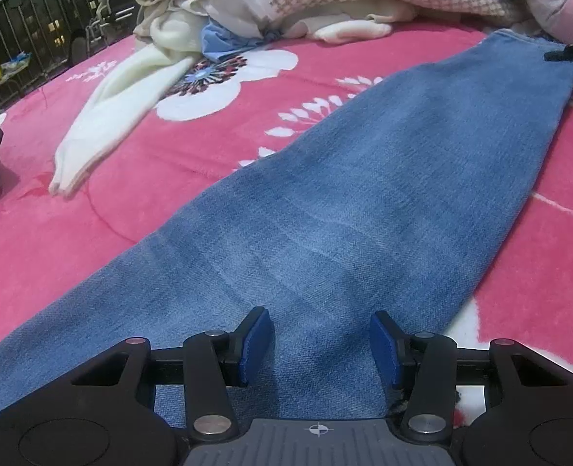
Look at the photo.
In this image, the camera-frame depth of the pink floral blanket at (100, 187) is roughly 29.4cm.
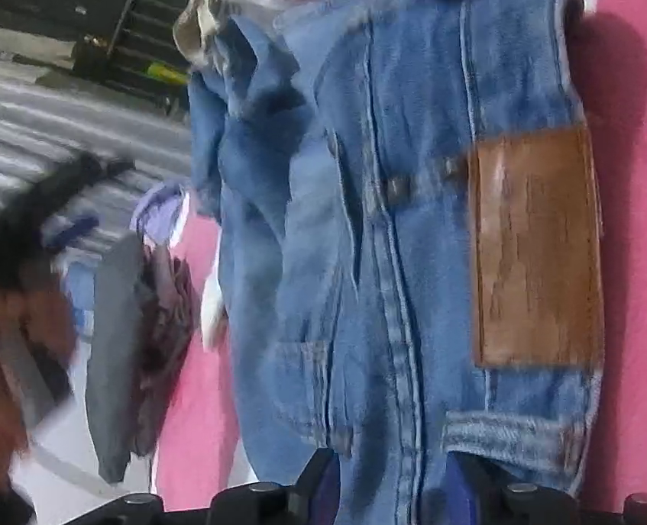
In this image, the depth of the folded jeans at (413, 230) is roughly 18.1cm.
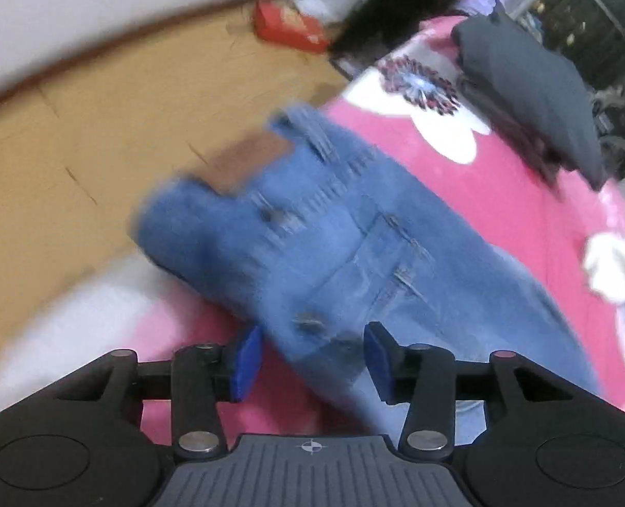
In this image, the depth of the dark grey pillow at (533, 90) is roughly 43.6cm.
